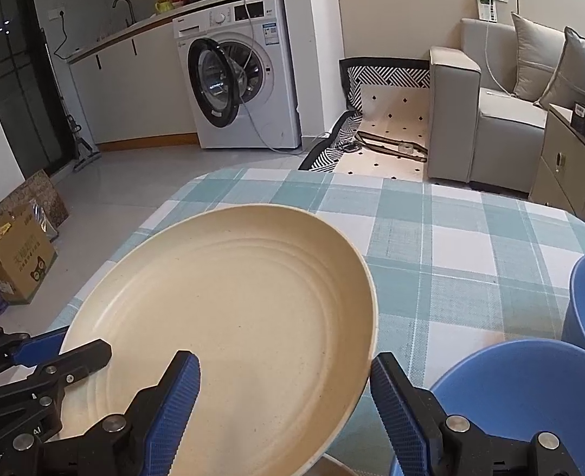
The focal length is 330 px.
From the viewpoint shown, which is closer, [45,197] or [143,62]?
[45,197]

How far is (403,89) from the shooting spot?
5.942ft

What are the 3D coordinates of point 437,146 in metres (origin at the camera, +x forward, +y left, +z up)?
(1.238, -0.592, 0.387)

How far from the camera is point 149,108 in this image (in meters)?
1.994

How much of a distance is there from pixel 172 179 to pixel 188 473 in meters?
1.744

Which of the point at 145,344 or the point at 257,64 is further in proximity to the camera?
the point at 257,64

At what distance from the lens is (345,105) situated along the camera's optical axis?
194.8 centimetres

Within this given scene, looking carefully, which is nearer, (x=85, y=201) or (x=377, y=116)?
(x=85, y=201)

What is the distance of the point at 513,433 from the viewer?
6.16 inches

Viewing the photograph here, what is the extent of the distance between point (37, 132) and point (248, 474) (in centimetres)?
273.6

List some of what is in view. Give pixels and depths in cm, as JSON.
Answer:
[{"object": "cream plate", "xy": [236, 362], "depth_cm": 16.5}, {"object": "table", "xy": [458, 236], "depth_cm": 37.0}]

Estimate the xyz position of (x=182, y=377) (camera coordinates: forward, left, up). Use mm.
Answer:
(97, 36, -45)

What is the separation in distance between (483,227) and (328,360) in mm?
332

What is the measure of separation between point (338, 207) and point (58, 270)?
1334 millimetres

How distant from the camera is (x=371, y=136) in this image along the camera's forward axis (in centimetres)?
179.3

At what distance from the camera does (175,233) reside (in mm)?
232

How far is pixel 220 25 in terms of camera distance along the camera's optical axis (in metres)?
1.380

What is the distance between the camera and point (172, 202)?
20.19 inches
